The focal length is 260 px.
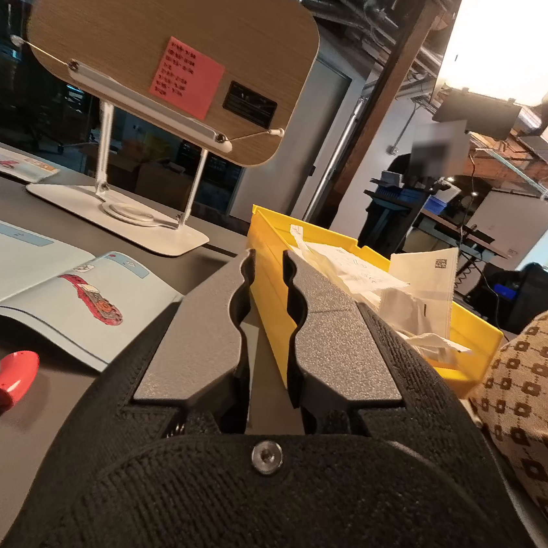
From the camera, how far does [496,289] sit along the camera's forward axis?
10.736 feet

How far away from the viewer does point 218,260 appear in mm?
423

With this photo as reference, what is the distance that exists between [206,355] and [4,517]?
4.39 inches

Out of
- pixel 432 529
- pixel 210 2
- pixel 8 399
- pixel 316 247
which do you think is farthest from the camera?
pixel 210 2

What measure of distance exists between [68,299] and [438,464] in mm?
223

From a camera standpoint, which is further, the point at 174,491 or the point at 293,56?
the point at 293,56

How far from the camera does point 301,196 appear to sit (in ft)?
13.703

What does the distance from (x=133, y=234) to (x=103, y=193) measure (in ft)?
0.481

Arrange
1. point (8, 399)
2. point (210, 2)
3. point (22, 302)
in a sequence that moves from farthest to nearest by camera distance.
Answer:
point (210, 2), point (22, 302), point (8, 399)

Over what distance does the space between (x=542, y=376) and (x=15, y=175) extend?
67.6 centimetres

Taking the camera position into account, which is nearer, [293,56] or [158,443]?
[158,443]

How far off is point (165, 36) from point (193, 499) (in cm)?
48.4

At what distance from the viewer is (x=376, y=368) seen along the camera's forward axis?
7.2cm

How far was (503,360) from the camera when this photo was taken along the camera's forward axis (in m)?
0.304

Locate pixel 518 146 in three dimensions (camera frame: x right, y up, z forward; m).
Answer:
(4.475, 2.323, 4.877)

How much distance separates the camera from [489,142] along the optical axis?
4835 millimetres

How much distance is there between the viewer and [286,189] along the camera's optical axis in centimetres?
414.3

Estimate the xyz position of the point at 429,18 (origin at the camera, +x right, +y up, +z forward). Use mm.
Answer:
(1375, 2271, 2358)

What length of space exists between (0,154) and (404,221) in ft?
7.932

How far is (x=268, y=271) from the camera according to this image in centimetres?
30.7

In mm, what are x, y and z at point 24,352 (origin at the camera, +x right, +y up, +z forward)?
(-137, -43, 141)

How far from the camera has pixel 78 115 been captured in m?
3.528

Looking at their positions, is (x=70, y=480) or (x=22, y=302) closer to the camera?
(x=70, y=480)
